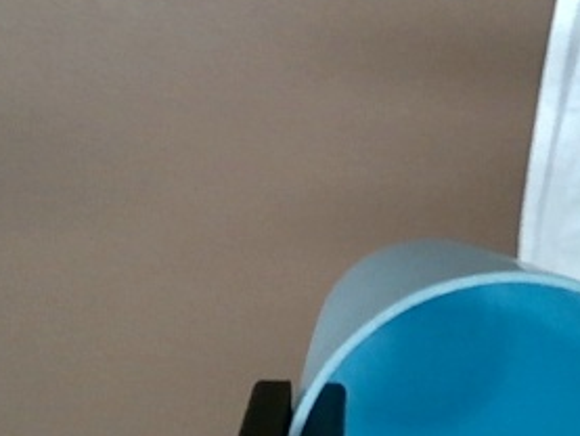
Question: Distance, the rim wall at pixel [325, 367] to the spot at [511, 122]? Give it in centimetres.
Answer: Roughly 32.4 cm.

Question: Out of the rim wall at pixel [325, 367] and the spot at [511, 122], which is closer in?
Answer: Going with the rim wall at pixel [325, 367].

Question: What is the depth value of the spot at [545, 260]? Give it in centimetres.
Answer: About 45.7 cm from the camera.

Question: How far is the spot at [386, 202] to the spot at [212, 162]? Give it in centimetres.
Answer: My estimate is 9.9 cm.

